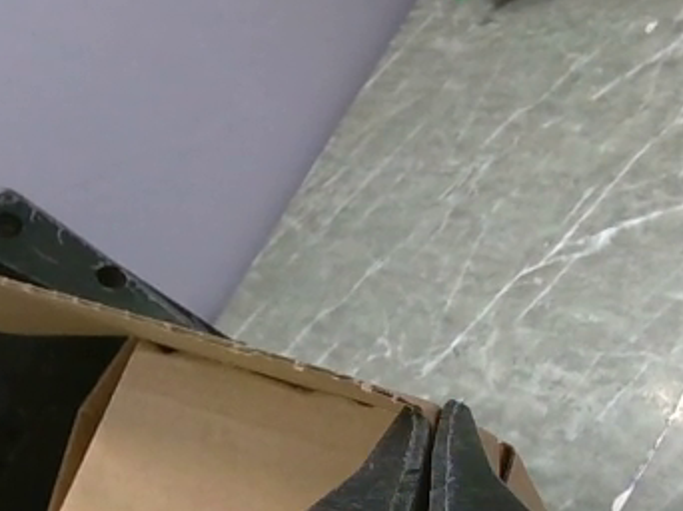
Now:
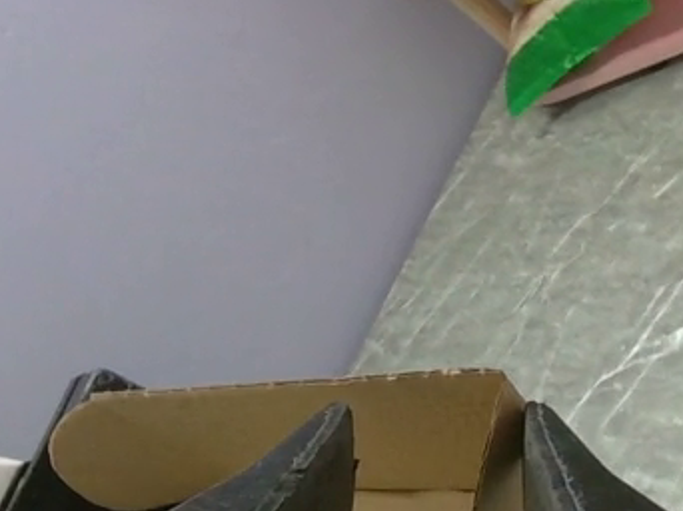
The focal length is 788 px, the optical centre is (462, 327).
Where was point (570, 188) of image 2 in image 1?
[508, 80]
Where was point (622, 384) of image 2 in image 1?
[542, 279]
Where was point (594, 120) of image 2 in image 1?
[539, 13]
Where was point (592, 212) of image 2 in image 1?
[528, 107]
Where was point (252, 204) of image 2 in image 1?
[173, 57]
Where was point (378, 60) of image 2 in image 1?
out of view
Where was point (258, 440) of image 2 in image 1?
moved
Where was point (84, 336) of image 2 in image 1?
out of view
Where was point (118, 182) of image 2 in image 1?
[25, 13]
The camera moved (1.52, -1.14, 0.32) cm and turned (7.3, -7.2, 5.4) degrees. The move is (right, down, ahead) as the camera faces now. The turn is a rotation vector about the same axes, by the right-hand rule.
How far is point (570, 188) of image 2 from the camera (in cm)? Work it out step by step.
Match in image 1: (508, 80)
Lens distortion: small
With the camera's turn undone = (508, 80) rotated by (-7.3, 7.2, -5.4) degrees = (587, 176)
Disparity in x = 587 - 570 = 17 px
Pixels from centre = 587 - 462 = 125 px
Depth = (focal length × move right - pixels from centre × move ahead) / disparity = (788 × 1.52 - 125 × 0.32) / 17 = (1197.76 - 40) / 17 = 1157.76 / 17 = 68.1 cm
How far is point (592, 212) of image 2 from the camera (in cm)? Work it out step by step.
Match in image 1: (528, 107)
Lens distortion: small
With the camera's turn undone = (528, 107) rotated by (-7.3, 7.2, -5.4) degrees = (610, 200)
Disparity in x = 610 - 592 = 18 px
Pixels from centre = 610 - 462 = 148 px
Depth = (focal length × move right - pixels from centre × move ahead) / disparity = (788 × 1.52 - 148 × 0.32) / 18 = (1197.76 - 47.36) / 18 = 1150.4 / 18 = 63.9 cm
